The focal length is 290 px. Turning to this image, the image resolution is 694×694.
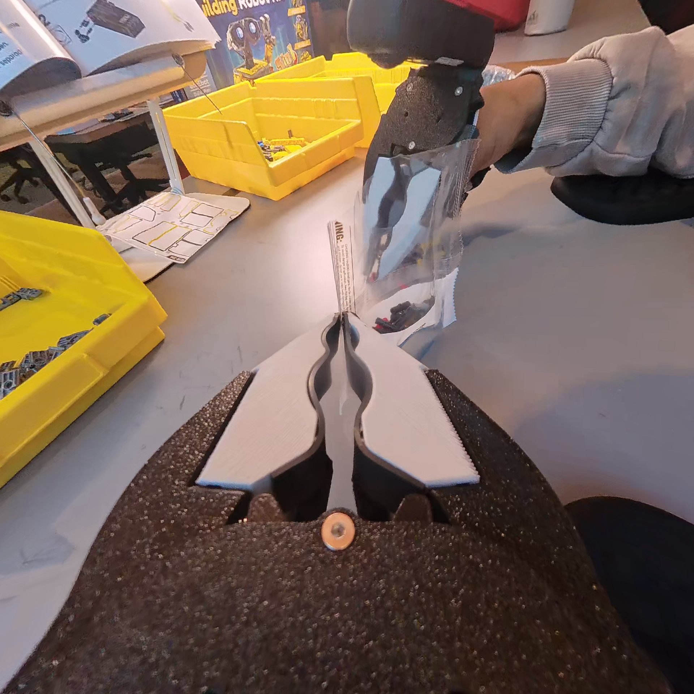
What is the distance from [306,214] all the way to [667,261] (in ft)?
1.262

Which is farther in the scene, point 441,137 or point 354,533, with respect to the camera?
point 441,137

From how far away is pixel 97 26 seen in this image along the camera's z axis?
270 millimetres

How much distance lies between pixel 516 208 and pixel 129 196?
110.79 inches

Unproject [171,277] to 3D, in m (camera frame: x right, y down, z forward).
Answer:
(-0.210, -0.083, 0.349)

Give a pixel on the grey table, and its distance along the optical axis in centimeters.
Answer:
(263, 300), 29.7 centimeters

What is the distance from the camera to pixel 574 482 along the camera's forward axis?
0.519 feet

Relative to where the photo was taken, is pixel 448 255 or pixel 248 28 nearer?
pixel 448 255

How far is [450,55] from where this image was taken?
0.189 m

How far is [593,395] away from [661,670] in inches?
5.04

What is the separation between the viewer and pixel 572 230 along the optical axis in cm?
29.8

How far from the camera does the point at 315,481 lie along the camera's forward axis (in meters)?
0.073

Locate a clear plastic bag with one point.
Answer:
(409, 240)

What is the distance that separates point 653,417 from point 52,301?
1.839 ft

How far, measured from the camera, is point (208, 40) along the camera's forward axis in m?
0.347

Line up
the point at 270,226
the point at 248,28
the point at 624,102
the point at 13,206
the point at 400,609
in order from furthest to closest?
the point at 13,206
the point at 248,28
the point at 270,226
the point at 624,102
the point at 400,609

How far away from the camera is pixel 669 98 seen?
0.240 metres

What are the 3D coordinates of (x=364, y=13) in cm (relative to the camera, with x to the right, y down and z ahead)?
(0.9, -18.4, 16.1)

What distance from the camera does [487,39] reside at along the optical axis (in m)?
0.204
